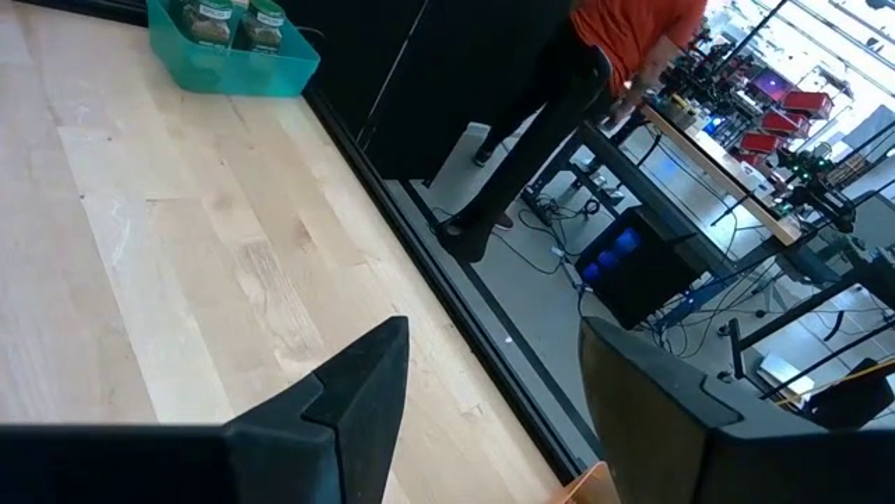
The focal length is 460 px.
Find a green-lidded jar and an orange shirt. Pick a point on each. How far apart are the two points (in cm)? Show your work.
Green-lidded jar: pixel (259, 35), depth ≈ 57.1 cm
Orange shirt: pixel (620, 25), depth ≈ 154.2 cm
Gap in the image plane ≈ 96.7 cm
Depth gap = 154.2 - 57.1 = 97.1 cm
Distance = sqrt(gap in the image plane^2 + depth gap^2) = sqrt(96.7^2 + 97.1^2) = 137.0 cm
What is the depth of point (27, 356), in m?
0.296
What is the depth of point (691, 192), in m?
2.430
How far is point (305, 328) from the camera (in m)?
0.419
